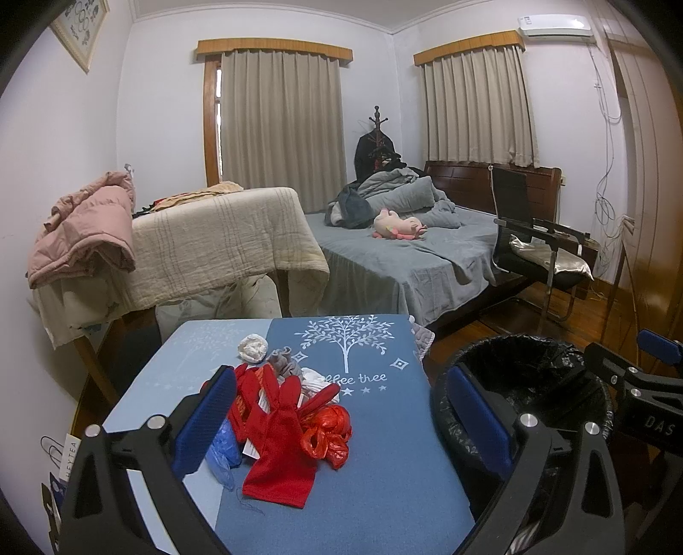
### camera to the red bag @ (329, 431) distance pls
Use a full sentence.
The depth of the red bag @ (329, 431) is 29.5cm.

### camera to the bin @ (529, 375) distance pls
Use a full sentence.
The depth of the bin @ (529, 375) is 42.8cm.

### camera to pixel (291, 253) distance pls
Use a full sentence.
The depth of pixel (291, 253) is 84.2cm.

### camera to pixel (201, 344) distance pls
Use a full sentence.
The depth of pixel (201, 344) is 53.2cm.

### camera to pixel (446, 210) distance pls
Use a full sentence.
The depth of pixel (446, 210) is 178.4cm.

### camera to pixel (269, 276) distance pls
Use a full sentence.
The depth of pixel (269, 276) is 224.9cm.

